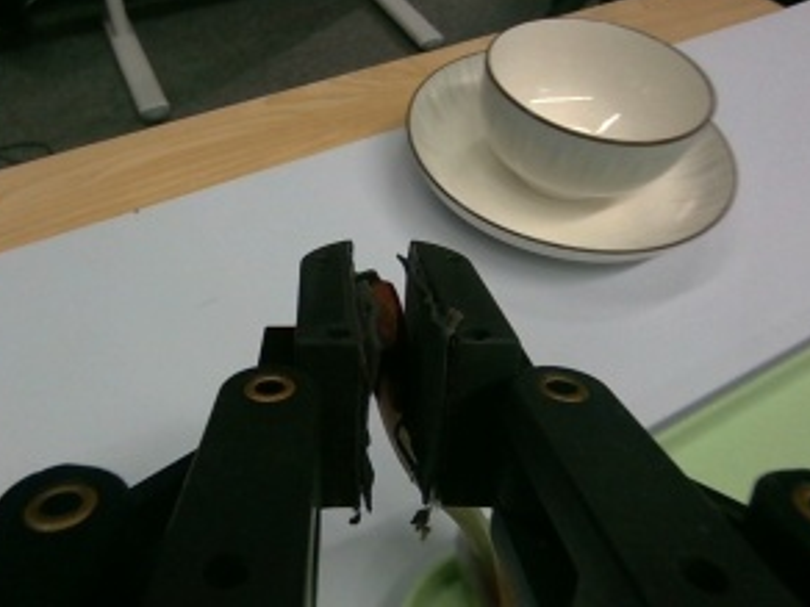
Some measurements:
Query: What's the grasp width for the bowl located at (595,98), in mm?
Result: About 110 millimeters.
Query: Camera distance of the bowl located at (595,98), in mm?
Result: About 349 millimeters.
Query: For this image, determine the depth of the saucer located at (611,228). Measure in mm.
Result: About 328 millimeters.
Query: Estimate, in the real 3D scene, the distance from the bowl located at (595,98) to the saucer located at (611,228). Measure in mm.
Result: About 80 millimeters.
